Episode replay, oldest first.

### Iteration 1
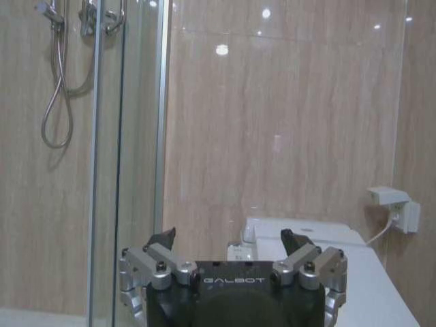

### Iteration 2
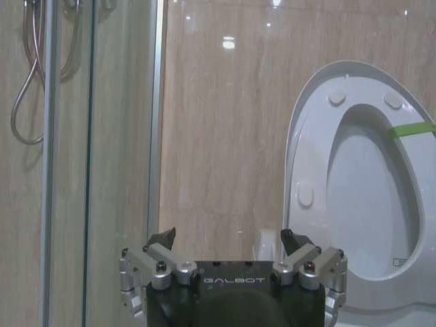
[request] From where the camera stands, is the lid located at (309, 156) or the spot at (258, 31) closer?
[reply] lid located at (309, 156)
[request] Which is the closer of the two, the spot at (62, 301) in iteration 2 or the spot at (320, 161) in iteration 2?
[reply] spot at (62, 301) in iteration 2
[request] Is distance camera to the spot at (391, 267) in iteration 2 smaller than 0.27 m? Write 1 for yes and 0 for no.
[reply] 0
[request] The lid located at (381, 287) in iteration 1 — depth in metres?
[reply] 0.624
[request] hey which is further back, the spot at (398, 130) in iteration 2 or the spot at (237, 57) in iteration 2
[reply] spot at (237, 57) in iteration 2
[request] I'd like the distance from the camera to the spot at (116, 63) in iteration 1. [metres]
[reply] 0.636
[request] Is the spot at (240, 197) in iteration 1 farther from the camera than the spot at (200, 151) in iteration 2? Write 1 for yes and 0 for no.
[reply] 1
